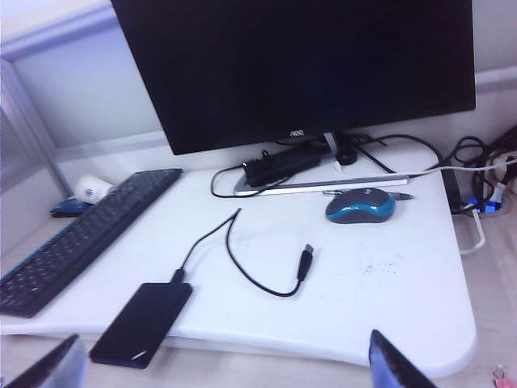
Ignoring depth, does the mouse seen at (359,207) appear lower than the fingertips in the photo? No.
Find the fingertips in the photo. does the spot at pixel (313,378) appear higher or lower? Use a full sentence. The spot at pixel (313,378) is lower in the photo.
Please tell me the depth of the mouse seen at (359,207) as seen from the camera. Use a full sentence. As far as I can tell, the mouse seen at (359,207) is 502 mm from the camera.
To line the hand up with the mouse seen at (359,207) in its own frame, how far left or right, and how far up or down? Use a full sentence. Aligning the claw with the mouse seen at (359,207) in the gripper's frame takes 134 mm right and 198 mm down.
